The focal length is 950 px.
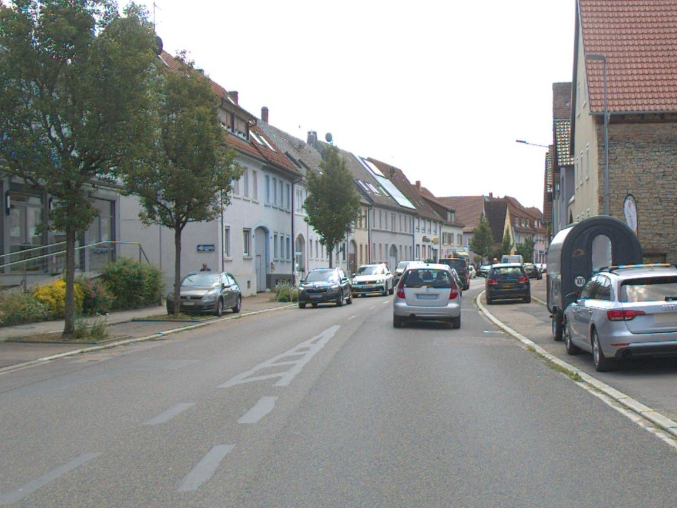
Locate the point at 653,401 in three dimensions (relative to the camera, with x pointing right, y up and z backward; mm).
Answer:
(3506, -1563, -10313)

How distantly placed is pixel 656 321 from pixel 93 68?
14.0 m

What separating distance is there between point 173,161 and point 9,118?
7452 mm

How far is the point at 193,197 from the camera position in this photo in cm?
2892

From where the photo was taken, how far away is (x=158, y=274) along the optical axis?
35.5 meters

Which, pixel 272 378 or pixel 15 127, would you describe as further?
pixel 15 127

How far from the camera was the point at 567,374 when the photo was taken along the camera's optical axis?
13.1m

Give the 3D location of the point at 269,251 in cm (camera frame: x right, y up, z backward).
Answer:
(-377, 11, -5280)

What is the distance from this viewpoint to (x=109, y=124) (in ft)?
73.0

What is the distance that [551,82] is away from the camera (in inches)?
2410

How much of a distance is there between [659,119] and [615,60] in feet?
10.5

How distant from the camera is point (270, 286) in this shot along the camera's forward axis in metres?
52.7

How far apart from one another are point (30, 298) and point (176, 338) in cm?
674

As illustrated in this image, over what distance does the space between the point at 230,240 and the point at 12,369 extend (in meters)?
28.8

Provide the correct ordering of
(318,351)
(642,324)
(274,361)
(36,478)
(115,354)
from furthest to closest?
(115,354)
(318,351)
(274,361)
(642,324)
(36,478)

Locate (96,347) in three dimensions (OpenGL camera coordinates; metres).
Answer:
(-5.08, -1.88, -20.39)

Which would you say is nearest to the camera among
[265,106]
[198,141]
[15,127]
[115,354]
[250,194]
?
[115,354]

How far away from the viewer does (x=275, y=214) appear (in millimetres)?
54287

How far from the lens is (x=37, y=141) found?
21.3 meters

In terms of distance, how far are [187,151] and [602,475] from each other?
2372cm

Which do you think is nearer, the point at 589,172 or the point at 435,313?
the point at 435,313

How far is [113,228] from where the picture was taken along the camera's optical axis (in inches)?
1539

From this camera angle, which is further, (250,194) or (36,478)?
(250,194)
